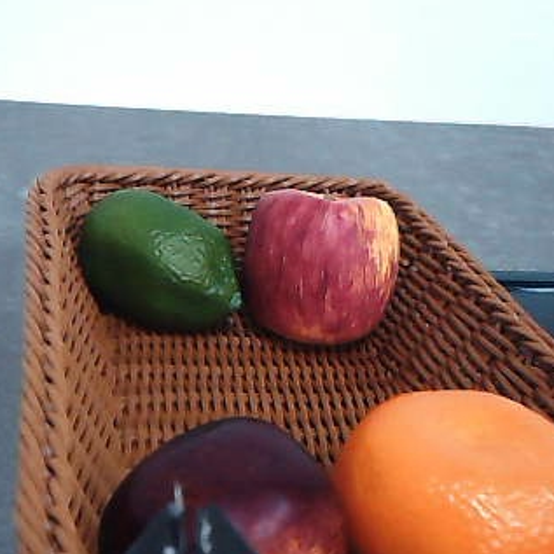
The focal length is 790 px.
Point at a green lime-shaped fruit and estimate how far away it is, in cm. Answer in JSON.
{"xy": [159, 259], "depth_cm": 34.8}
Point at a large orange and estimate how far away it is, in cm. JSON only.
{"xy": [470, 500], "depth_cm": 21.6}
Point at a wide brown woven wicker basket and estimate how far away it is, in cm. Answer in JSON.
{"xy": [55, 448], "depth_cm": 21.8}
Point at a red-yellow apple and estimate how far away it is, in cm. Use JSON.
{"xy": [324, 264], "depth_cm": 33.8}
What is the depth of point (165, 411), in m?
0.327
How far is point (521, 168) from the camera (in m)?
0.682
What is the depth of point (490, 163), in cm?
68.3
